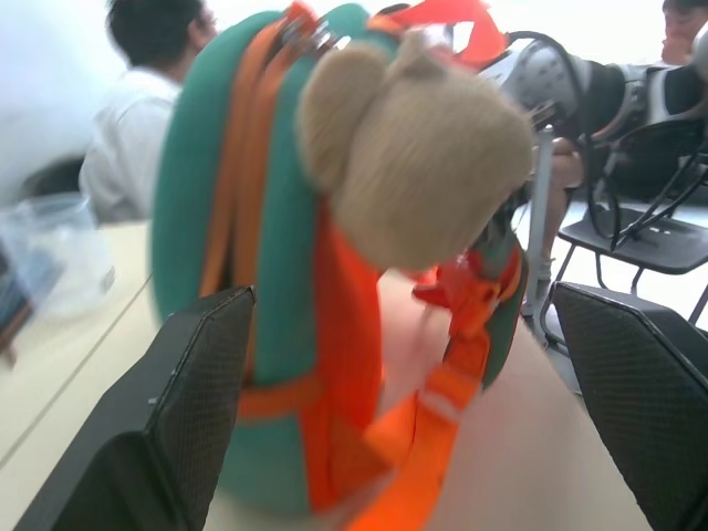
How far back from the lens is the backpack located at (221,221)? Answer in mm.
161 mm
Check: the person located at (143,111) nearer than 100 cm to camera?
yes
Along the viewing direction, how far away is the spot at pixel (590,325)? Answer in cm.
8.7 cm
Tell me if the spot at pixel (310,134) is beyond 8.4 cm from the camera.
yes
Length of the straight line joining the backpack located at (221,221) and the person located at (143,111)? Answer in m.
0.803 m
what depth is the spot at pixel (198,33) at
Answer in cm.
89.3 cm
